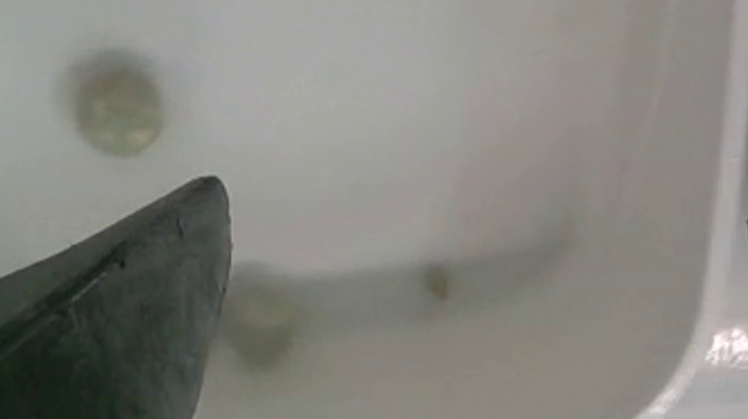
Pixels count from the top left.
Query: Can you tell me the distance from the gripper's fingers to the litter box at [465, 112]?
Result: Approximately 24 centimeters
